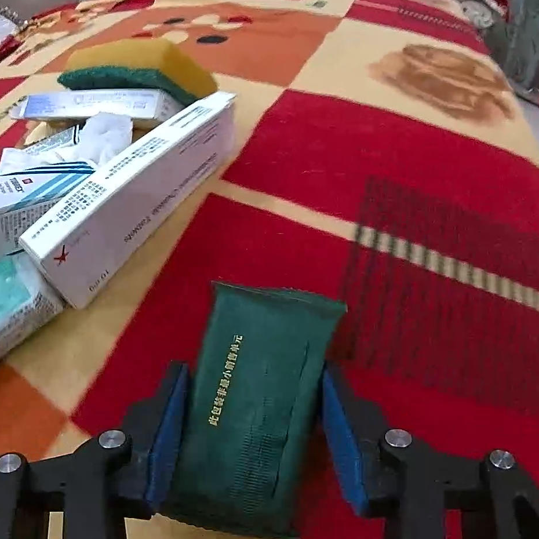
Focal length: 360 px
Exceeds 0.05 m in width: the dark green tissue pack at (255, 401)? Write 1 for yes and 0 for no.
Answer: 0
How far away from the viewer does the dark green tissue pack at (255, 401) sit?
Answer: Around 4.0 in
